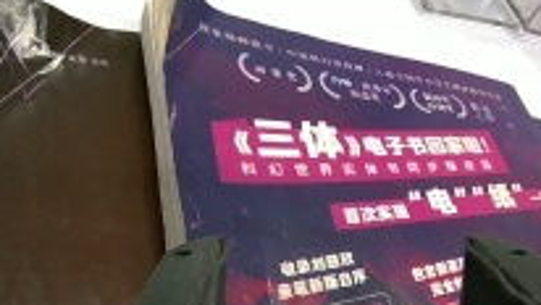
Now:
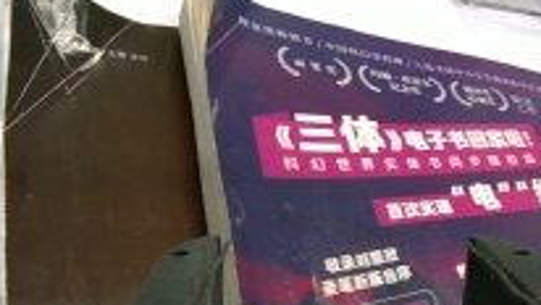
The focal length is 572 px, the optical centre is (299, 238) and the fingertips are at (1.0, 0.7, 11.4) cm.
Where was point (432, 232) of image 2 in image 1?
[388, 236]
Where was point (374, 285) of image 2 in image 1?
[329, 288]
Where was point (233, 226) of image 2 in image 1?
[188, 231]
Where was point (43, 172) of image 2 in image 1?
out of view
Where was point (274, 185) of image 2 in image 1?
[231, 190]
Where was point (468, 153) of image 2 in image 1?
[426, 159]
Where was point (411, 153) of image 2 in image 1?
[369, 159]
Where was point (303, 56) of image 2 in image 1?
[263, 63]
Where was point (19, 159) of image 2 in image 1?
out of view
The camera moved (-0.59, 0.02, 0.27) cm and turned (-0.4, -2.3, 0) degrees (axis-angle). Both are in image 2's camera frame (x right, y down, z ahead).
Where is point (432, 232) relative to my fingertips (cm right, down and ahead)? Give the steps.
Match in image 1: (388, 236)
Lens distortion: small
With the camera's turn undone = (388, 236) rotated by (0.4, 2.3, 0) degrees = (412, 232)
Parallax in x = 412 - 432 = -20 px
Pixels from centre = 412 - 299 = 113 px
Depth = (focal length * move right - pixels from centre * move ahead) / parallax = (572 * (-0.59) - 113 * 0.27) / (-20) = (-337.48 - 30.51) / (-20) = -367.99 / (-20) = 18.4 cm
Right of the camera = (x - centre x) * depth / focal length = (432 - 299) * 18.4 / 572 = 4.3 cm
Down from the camera = (y - centre y) * depth / focal length = (232 - 238) * 18.4 / 572 = -0.2 cm
Offset = (right, down, depth) - fingertips = (4.3, -0.2, 18.4) - (1.0, 0.7, 11.4) = (3.3, -0.9, 7.0) cm
Between the fingers? no
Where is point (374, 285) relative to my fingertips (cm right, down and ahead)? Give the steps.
Match in image 1: (329, 288)
Lens distortion: small
With the camera's turn undone = (329, 288) rotated by (0.4, 2.3, 0) degrees = (352, 284)
Parallax in x = 352 - 374 = -22 px
Pixels from centre = 352 - 299 = 53 px
Depth = (focal length * move right - pixels from centre * move ahead) / parallax = (572 * (-0.59) - 53 * 0.27) / (-22) = (-337.48 - 14.31) / (-22) = -351.79 / (-22) = 16.0 cm
Right of the camera = (x - centre x) * depth / focal length = (374 - 299) * 16.0 / 572 = 2.1 cm
Down from the camera = (y - centre y) * depth / focal length = (285 - 238) * 16.0 / 572 = 1.3 cm
Offset = (right, down, depth) - fingertips = (2.1, 1.3, 16.0) - (1.0, 0.7, 11.4) = (1.1, 0.6, 4.6) cm
Between the fingers? no
